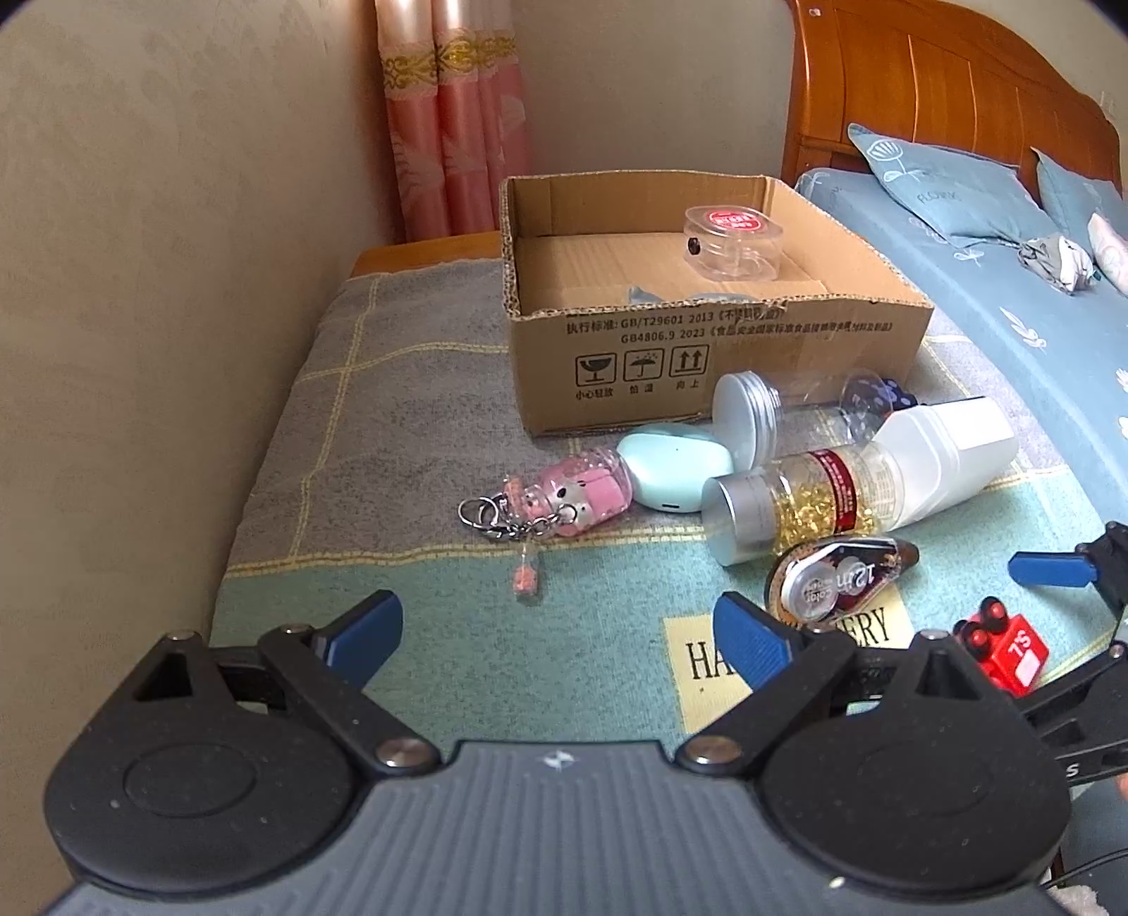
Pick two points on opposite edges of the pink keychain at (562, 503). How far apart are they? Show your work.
Real size: about 6.0 cm
Endpoints: (511, 540), (621, 461)
Apparent size = sqrt((621 - 511)^2 + (540 - 461)^2) = 135 px
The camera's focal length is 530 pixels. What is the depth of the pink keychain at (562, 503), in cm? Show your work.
Depth = focal length * real size / apparent size = 530 * 6.0 / 135 = 23.6 cm
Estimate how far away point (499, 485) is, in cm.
25.7
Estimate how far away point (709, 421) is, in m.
0.28
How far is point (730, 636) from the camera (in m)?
0.12
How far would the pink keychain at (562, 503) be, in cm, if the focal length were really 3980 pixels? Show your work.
Depth = focal length * real size / apparent size = 3980 * 6.0 / 135 = 176.9 cm
